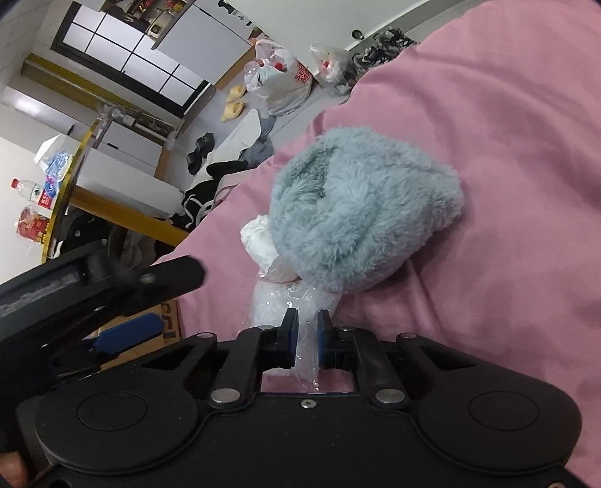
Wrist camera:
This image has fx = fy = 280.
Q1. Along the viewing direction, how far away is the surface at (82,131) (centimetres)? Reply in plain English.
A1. The distance from the camera to the surface at (82,131) is 175 cm.

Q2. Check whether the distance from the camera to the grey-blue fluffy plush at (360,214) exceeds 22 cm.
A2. No

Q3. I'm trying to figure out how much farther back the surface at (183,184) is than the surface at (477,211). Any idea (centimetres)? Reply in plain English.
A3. Subtracting the depth of the surface at (477,211) from that of the surface at (183,184) gives 153 cm.

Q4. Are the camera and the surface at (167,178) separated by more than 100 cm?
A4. Yes

